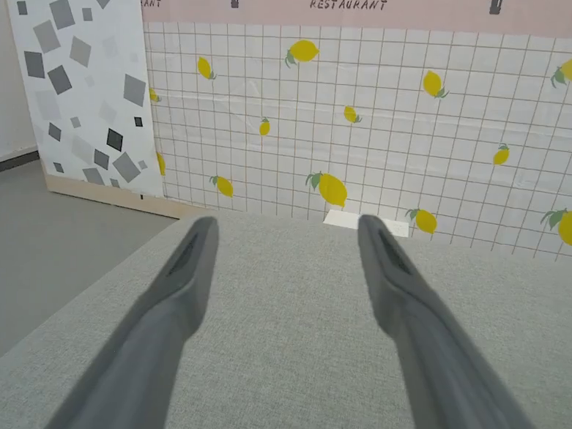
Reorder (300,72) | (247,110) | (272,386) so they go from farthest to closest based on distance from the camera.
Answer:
1. (247,110)
2. (300,72)
3. (272,386)

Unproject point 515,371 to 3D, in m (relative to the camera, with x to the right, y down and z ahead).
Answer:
(0.179, 0.122, 0.285)

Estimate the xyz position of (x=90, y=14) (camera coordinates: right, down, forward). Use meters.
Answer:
(-0.585, -0.600, 1.025)

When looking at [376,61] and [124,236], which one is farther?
[124,236]

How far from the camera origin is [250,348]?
0.303 meters

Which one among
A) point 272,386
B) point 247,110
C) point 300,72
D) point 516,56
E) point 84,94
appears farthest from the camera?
point 84,94

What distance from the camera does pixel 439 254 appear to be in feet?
1.462

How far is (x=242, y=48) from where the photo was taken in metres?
0.941

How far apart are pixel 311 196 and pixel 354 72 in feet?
1.190

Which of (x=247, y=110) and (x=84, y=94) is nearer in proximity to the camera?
(x=247, y=110)

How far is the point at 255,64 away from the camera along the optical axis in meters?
0.950

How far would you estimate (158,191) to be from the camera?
1.251m

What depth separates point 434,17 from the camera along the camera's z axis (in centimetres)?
78.5

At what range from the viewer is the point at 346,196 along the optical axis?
103.8cm

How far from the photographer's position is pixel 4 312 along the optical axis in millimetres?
866

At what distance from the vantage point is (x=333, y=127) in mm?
962

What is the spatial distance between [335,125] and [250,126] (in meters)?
0.246

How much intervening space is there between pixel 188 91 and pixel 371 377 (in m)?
0.975

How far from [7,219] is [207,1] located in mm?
1061

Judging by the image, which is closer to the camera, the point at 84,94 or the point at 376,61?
the point at 376,61

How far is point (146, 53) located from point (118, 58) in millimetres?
109

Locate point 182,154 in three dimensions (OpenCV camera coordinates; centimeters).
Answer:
(-33.5, -19.6, 114.8)

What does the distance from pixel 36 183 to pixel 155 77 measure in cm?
92.7
